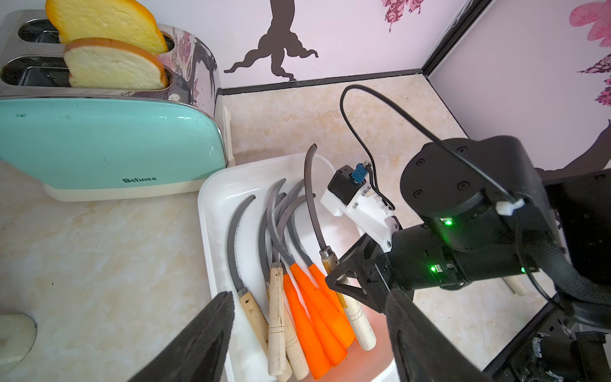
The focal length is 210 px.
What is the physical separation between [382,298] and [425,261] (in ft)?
0.174

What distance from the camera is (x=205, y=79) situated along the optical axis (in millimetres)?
319

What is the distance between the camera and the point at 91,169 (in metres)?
0.285

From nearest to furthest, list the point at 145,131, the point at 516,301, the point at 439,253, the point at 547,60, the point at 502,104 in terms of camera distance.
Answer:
the point at 439,253 → the point at 145,131 → the point at 516,301 → the point at 547,60 → the point at 502,104

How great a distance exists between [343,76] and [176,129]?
0.552 metres

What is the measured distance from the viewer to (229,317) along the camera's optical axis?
9.7 cm

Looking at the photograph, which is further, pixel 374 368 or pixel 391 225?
pixel 374 368

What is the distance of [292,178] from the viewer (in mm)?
448

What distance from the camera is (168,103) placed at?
250 millimetres

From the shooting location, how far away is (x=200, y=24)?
0.420m

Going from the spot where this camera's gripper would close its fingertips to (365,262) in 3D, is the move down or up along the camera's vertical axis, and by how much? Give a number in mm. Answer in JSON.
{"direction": "down", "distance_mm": 24}

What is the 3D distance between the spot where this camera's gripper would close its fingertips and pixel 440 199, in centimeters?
10.4

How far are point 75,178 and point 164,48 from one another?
0.210m

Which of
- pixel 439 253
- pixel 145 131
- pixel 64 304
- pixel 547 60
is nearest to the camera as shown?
pixel 439 253

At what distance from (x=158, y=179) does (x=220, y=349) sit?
0.328m

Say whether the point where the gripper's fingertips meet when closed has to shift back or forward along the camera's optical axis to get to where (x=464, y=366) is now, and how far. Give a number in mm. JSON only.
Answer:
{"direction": "back", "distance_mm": 38}

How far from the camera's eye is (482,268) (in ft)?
0.561

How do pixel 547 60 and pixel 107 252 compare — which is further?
pixel 547 60

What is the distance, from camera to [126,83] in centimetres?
25.2

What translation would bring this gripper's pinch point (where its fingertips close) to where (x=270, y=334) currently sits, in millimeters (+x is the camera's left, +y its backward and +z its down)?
(51, -203, 149)

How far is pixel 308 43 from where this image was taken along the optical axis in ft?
1.791

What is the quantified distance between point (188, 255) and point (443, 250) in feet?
1.196

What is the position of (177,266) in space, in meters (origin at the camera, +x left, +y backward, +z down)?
(0.211, -0.345, 0.127)

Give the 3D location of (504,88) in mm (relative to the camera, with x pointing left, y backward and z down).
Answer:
(-592, -640, -264)

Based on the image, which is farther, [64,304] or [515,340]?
[515,340]

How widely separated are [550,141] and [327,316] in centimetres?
74.0

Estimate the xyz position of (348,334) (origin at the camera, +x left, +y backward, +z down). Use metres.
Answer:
(-0.066, -0.343, 0.229)
